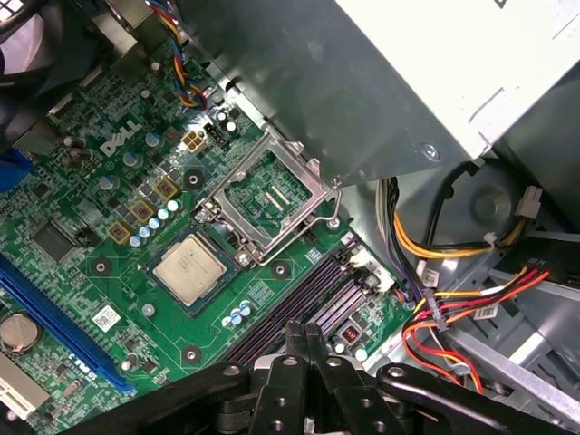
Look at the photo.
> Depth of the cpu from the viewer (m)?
0.208 m.
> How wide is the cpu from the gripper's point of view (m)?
0.034 m.
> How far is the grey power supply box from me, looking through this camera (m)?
0.087 m.
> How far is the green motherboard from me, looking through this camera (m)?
0.206 m.
